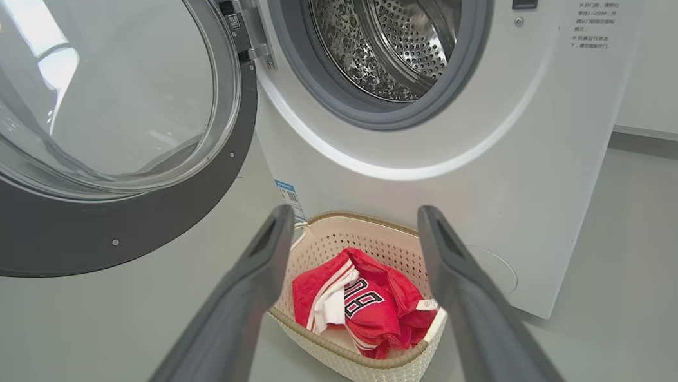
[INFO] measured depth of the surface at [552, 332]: 48.6 centimetres
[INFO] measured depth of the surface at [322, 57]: 51.3 centimetres
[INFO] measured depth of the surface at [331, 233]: 60.9 centimetres
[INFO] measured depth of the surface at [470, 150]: 41.9 centimetres
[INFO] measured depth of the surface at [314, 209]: 70.0 centimetres
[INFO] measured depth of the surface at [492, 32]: 34.2 centimetres
